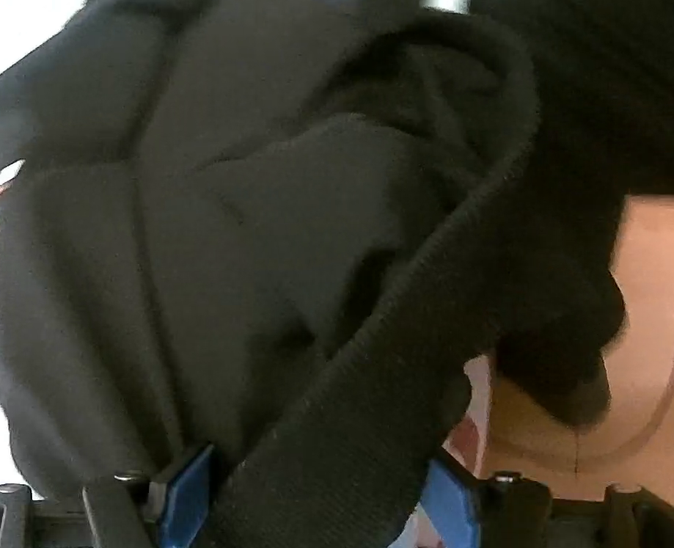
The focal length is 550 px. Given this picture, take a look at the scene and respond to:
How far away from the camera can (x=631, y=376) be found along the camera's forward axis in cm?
66.6

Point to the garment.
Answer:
[215, 206]

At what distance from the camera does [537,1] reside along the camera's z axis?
0.234 m

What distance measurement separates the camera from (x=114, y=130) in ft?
0.891

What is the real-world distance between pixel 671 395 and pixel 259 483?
0.712 m

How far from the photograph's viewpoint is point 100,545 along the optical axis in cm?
7.2

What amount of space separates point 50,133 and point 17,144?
20 mm

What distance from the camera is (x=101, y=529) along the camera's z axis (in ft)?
0.249

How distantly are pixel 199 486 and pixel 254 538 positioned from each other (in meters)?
0.018

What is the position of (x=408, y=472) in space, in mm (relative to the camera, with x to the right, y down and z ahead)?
(17, 47, 122)

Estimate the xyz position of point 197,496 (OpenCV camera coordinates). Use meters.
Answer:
(-0.031, 0.050, 0.113)

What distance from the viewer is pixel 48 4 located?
1.728ft

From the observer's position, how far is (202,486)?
118mm

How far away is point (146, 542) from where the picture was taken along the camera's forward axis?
2.91 inches
